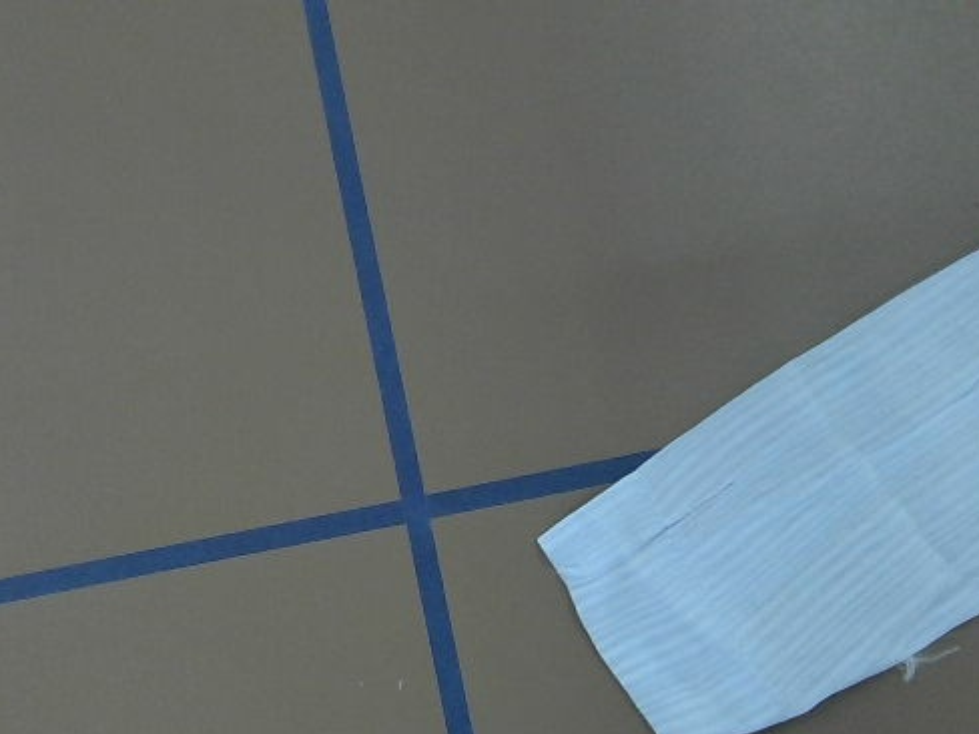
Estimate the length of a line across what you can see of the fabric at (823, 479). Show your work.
Physical size ≈ 12.0 cm
Edges: (764, 382), (924, 646)
Apparent size = √((924 - 764)² + (646 - 382)²) = 309 px
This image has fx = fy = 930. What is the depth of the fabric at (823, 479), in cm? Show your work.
Depth = focal length · physical size / apparent size = 930 · 12.0 / 309 = 36.1 cm
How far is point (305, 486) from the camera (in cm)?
37.8
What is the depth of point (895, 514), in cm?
37.0
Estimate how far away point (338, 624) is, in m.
0.37
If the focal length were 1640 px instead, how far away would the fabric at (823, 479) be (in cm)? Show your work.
Depth = focal length · physical size / apparent size = 1640 · 12.0 / 309 = 63.7 cm
